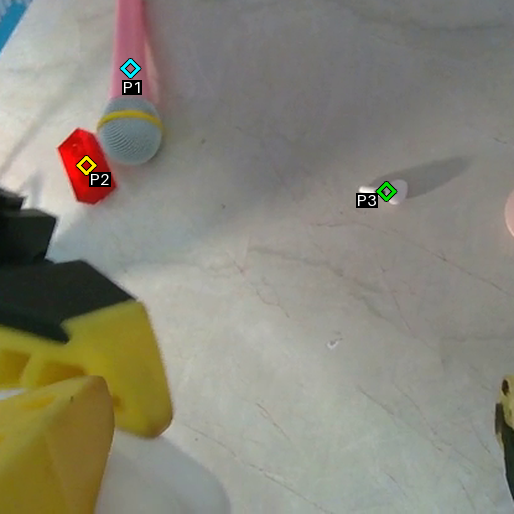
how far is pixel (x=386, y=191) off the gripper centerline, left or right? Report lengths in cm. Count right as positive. +5.6
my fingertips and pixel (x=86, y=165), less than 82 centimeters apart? yes
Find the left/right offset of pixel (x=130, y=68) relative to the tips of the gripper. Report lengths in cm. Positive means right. -14.3
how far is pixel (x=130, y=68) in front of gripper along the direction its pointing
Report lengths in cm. 35.8
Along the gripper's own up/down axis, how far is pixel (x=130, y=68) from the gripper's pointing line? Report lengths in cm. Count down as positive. -0.5
